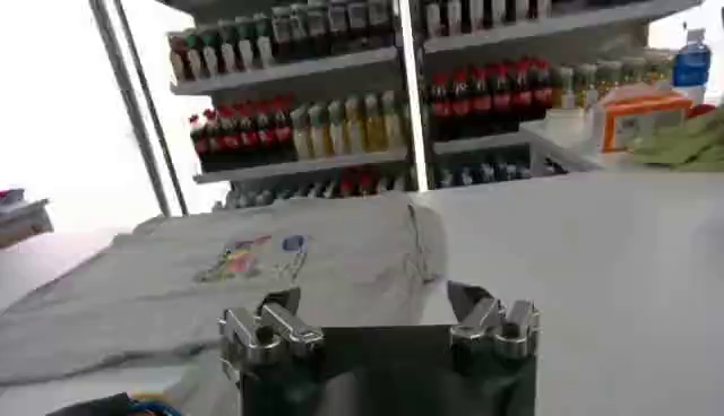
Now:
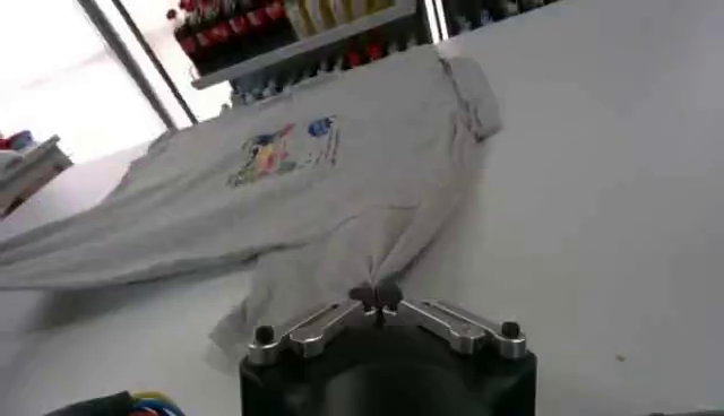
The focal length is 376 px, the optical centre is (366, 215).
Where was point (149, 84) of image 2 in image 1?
[157, 171]
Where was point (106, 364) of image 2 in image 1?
out of view
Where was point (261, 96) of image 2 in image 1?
[254, 201]
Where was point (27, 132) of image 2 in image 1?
[22, 190]
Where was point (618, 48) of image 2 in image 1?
[541, 232]
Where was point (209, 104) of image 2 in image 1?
[204, 199]
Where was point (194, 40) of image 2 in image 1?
[206, 143]
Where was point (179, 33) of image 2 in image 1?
[195, 135]
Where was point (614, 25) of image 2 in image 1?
[544, 212]
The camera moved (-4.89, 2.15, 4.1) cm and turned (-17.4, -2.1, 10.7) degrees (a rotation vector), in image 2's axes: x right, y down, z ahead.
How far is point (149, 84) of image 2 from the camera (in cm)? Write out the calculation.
Same point in image 1: (157, 171)
Lens distortion: small
With the camera's turn undone = (157, 171) rotated by (17.4, 2.1, -10.7) degrees = (145, 92)
Shift in y = 92 - 84 = 8 px, too small to triangulate
Depth ≈ 210.0 cm
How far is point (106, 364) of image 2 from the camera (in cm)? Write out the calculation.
Same point in image 1: out of view, so can't triangulate
Depth ≈ 30.9 cm
